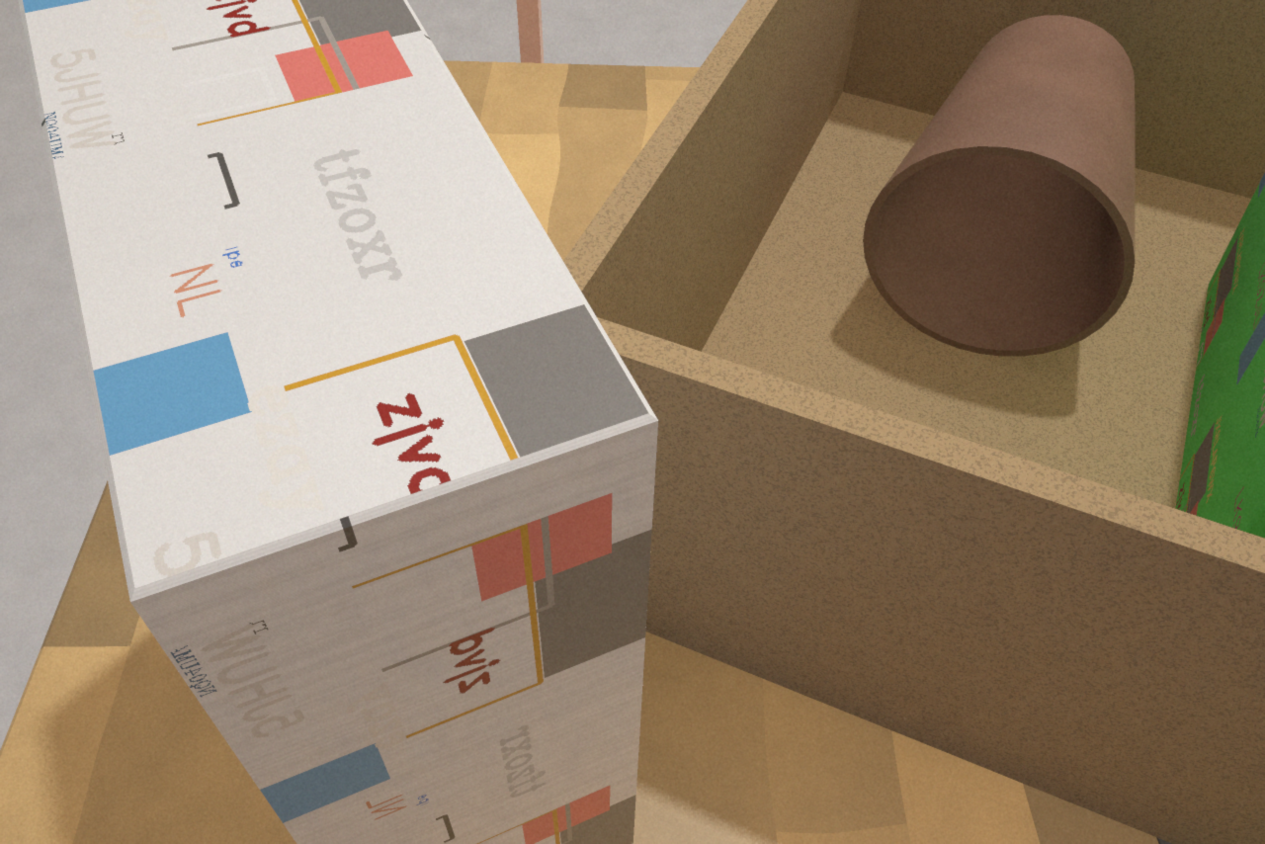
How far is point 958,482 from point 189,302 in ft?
0.51

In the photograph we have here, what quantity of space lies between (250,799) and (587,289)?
169 mm

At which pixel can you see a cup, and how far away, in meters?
[1014, 218], 0.430 meters

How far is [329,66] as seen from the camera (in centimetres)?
16.1

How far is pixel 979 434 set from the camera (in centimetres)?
37.6

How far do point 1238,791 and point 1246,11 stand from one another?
29.7 centimetres

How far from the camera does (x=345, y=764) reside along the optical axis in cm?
15.0

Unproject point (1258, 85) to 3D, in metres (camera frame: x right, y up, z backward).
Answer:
(0.246, 0.132, -0.425)

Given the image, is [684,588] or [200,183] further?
[684,588]

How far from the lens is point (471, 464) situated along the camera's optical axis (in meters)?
0.12

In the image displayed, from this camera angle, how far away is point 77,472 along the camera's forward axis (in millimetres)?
1386

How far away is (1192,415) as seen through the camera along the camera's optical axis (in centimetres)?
37.7

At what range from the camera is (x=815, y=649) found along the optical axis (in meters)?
0.29

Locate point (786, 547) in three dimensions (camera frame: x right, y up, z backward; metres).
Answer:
(0.038, -0.031, -0.265)

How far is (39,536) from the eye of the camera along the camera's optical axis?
1.33 m

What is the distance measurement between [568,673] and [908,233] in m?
0.29

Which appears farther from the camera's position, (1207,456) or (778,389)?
(1207,456)
